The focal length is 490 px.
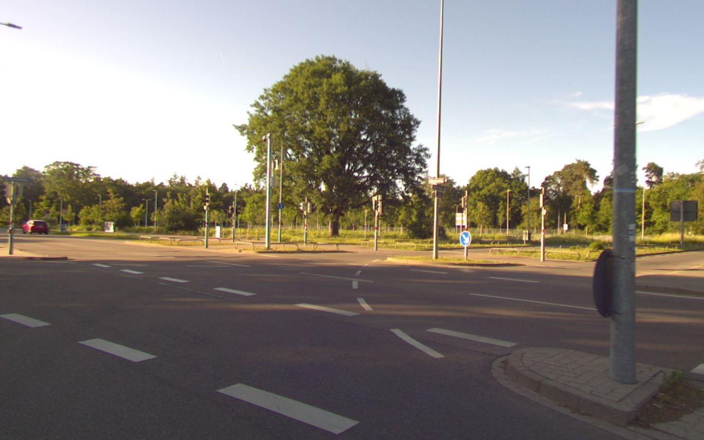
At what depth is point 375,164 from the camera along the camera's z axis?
49.3 metres

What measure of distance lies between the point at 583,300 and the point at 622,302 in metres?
0.70

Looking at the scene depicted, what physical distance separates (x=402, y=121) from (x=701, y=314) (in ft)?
147

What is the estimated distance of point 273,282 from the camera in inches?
484

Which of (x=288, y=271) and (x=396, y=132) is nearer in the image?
(x=288, y=271)

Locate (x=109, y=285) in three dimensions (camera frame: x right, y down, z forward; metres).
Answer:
(-5.74, 1.50, 11.80)

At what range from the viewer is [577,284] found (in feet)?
40.3

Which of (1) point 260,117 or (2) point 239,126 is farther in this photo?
(2) point 239,126

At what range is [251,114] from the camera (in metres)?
56.6

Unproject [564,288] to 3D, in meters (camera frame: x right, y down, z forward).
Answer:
(5.09, 1.59, 11.41)

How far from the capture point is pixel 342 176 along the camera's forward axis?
48.6m

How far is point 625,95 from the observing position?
163 inches

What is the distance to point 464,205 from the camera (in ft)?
84.4

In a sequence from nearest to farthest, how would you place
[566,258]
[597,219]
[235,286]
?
1. [235,286]
2. [566,258]
3. [597,219]

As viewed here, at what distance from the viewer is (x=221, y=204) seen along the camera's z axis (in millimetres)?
59493

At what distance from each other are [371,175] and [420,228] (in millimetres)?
8221

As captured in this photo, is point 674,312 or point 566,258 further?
point 566,258

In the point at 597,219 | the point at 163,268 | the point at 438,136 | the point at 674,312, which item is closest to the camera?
the point at 674,312

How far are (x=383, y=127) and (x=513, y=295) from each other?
132 ft

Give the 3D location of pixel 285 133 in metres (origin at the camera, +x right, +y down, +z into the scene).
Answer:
(-7.67, -9.75, 56.58)

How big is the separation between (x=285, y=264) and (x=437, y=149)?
25.8 ft

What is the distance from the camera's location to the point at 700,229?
248 ft

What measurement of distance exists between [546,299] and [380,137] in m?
40.0
